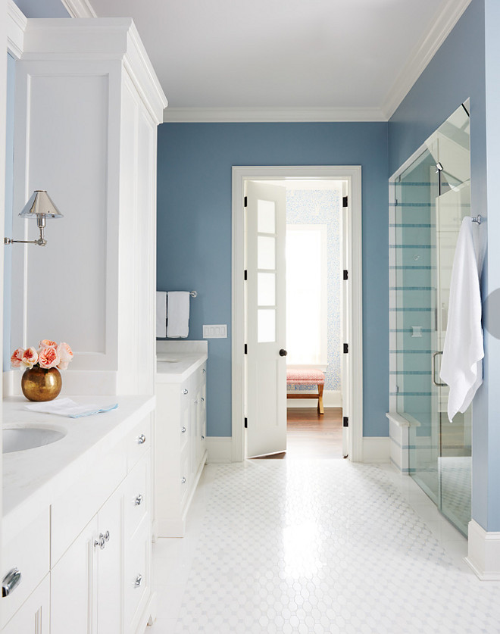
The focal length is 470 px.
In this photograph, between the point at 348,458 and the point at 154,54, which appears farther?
the point at 348,458

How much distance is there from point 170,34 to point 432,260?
205 cm

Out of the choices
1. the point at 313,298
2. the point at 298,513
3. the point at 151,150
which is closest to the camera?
the point at 151,150

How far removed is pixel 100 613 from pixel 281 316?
9.95ft

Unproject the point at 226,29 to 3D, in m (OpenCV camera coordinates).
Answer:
(-0.13, -1.64, 2.66)

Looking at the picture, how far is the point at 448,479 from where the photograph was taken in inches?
102

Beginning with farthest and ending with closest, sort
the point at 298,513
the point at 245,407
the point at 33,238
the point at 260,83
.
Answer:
1. the point at 245,407
2. the point at 260,83
3. the point at 298,513
4. the point at 33,238

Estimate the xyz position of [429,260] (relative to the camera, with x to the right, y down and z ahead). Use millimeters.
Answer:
(1123, -351, 2930)

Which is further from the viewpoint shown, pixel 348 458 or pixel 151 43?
pixel 348 458

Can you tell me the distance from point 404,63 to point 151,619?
336 cm

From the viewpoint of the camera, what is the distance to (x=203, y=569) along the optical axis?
2.17 meters

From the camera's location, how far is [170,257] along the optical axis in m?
3.79

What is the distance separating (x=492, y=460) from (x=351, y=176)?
2.47 m

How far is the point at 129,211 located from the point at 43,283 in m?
0.45

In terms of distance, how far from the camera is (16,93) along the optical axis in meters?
1.70

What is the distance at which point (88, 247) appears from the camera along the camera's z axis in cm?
172

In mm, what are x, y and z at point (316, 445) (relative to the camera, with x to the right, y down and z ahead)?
(598, 1161, 4215)

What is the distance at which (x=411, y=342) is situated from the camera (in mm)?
3309

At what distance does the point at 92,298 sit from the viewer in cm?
172

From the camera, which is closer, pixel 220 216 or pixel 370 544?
pixel 370 544

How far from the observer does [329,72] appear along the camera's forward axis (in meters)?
3.15

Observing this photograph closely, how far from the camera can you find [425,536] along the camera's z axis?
97.8 inches

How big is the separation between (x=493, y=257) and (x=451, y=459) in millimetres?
1145
